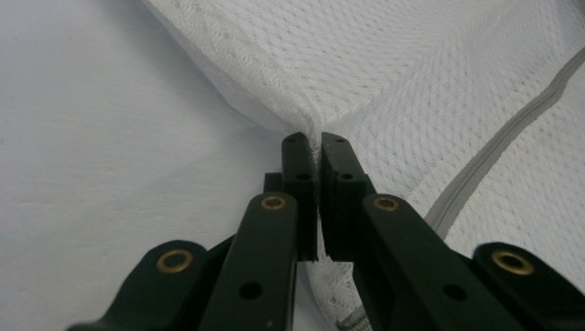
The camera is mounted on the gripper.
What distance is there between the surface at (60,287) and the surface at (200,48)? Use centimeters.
8.4 centimeters.
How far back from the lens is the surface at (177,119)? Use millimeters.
109 millimeters.
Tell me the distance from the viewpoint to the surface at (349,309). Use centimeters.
9.9 centimeters.
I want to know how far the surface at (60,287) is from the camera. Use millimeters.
82 millimeters.
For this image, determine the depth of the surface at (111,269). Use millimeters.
88 millimeters.
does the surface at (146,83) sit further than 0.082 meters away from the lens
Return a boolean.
True
